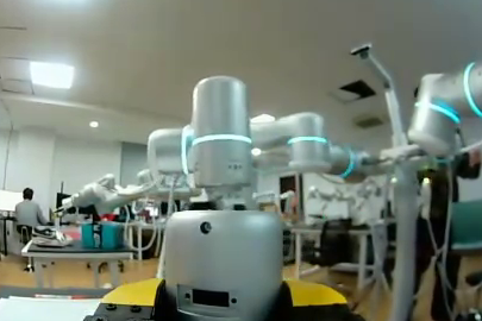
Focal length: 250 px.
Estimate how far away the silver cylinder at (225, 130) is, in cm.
41.1
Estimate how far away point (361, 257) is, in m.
2.537
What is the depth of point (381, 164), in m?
0.885
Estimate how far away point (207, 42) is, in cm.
228.3
